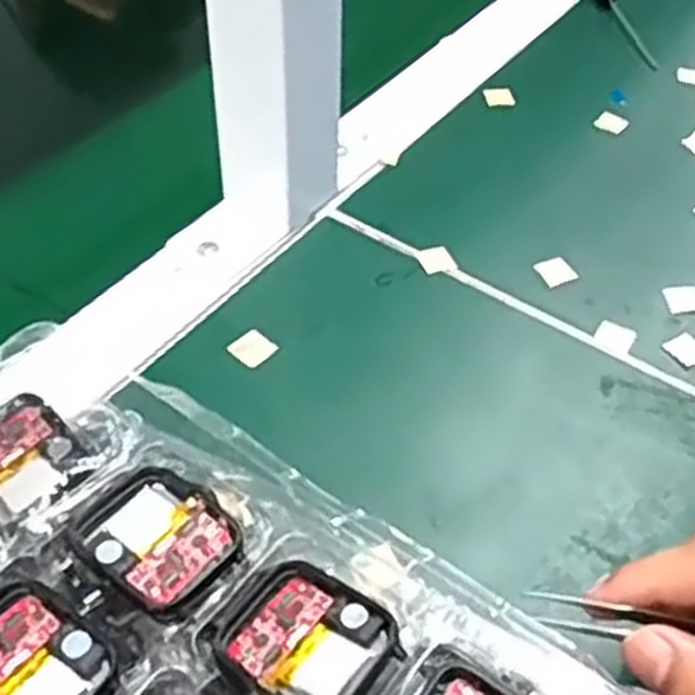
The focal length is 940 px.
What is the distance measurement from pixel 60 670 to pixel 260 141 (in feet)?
0.78

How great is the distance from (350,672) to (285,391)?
0.497 ft

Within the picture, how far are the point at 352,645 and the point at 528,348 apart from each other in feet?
0.60

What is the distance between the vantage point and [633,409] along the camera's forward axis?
382 millimetres

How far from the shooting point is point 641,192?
47.9 centimetres

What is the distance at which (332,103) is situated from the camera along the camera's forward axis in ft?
1.39

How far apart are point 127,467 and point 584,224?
0.852 feet

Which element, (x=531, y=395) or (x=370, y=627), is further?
(x=531, y=395)

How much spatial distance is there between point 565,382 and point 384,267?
0.10 m

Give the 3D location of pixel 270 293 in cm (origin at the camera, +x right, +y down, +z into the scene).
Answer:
(-3.4, -2.4, 41.6)

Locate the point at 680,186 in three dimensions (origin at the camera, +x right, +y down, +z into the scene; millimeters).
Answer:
(174, -84, 484)

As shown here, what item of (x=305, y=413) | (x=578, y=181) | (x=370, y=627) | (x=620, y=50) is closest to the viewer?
(x=370, y=627)

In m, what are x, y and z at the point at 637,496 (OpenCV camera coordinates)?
(0.109, 0.056, 0.353)

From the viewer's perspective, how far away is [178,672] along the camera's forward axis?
25.4 cm

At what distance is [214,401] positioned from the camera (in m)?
0.38

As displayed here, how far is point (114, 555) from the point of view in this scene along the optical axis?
276mm

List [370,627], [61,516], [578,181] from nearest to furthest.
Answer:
1. [370,627]
2. [61,516]
3. [578,181]

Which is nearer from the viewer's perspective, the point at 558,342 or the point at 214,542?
the point at 214,542

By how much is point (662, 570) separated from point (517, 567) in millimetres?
69

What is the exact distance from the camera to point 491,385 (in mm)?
388

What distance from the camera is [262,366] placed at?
1.281 ft

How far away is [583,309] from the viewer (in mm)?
420
